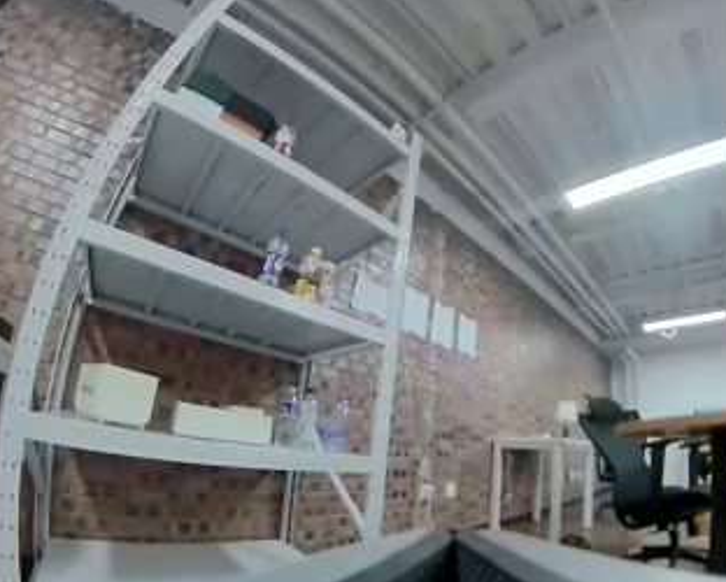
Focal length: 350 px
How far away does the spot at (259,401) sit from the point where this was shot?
Around 56.7 in
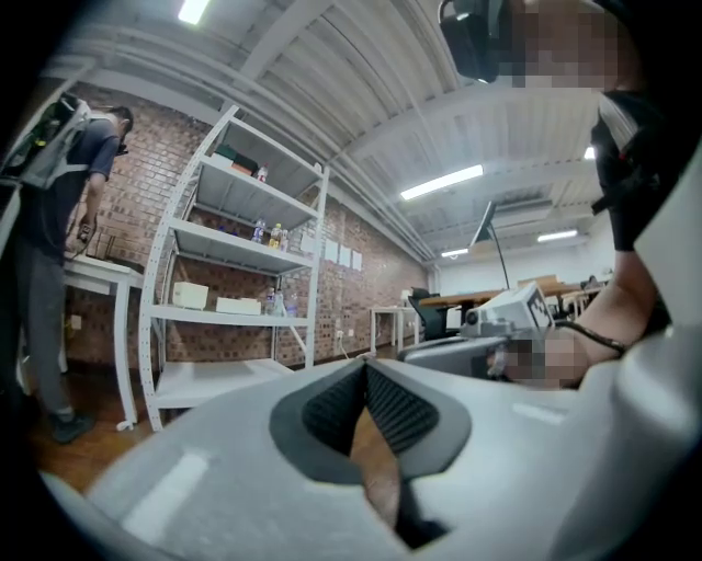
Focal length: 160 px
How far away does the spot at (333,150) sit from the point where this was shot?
Around 67.8 in
